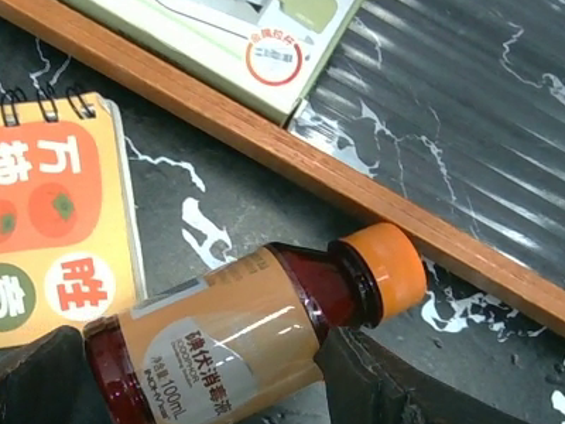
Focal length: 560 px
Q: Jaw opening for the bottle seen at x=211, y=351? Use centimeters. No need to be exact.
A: 4 centimeters or so.
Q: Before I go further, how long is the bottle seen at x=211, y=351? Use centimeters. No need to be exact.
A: Around 9 centimeters, longest side.
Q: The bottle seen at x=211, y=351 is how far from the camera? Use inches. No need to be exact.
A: Maybe 6 inches.
